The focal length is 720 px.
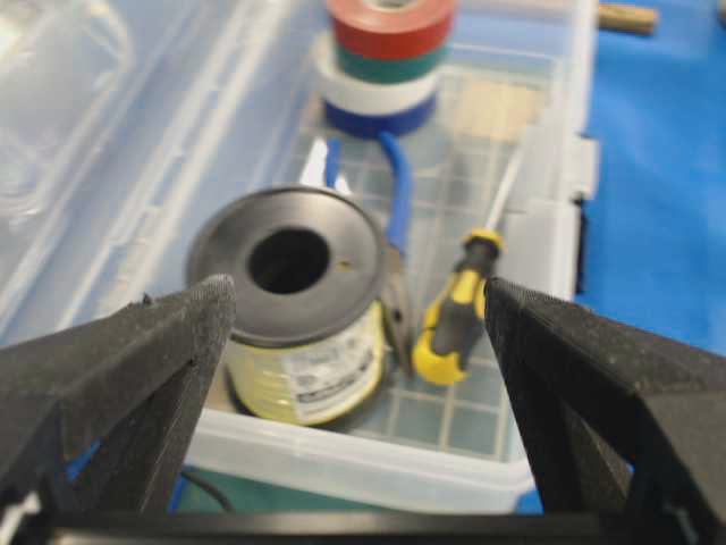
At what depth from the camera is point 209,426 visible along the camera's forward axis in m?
0.260

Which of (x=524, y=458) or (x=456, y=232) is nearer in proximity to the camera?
(x=524, y=458)

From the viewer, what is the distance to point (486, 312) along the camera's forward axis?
0.165 metres

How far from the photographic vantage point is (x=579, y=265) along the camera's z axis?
38.0 cm

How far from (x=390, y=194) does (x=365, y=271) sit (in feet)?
0.468

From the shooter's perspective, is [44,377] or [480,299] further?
[480,299]

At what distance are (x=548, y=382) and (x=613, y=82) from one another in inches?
15.59

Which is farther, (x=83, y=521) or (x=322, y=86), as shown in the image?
(x=322, y=86)

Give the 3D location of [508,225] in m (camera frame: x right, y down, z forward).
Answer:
(0.077, -0.021, 0.349)

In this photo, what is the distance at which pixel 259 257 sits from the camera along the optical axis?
0.293 metres

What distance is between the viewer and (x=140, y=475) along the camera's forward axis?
4.97 inches

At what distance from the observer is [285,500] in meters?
0.313

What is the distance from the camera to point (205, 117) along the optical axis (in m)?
0.359

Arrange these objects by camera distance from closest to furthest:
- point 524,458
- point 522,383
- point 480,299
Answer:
point 522,383
point 524,458
point 480,299

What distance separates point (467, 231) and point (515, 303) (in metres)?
0.260

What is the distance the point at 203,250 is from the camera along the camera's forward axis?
28.8cm

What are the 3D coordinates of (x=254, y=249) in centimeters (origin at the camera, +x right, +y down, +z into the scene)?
(-3.8, -0.8, 29.0)

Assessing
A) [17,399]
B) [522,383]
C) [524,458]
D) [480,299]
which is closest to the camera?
[17,399]

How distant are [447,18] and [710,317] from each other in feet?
0.684

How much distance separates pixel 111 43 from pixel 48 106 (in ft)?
0.214

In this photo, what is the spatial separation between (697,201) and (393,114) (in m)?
0.180

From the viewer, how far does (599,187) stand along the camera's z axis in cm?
41.5

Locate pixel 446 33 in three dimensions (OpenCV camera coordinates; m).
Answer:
(0.054, -0.131, 0.403)
